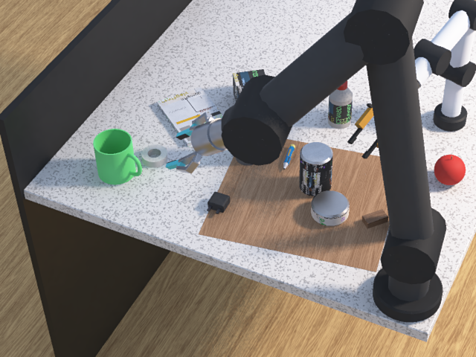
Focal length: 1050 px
Input: Along its longest axis, how long is the can at <315, 168>? Round it. Don't use digits.
Output: twelve centimetres
Input: Ignore everything else; how wide is the can at <315, 168>? Round it. Don't use digits.
Output: seven centimetres
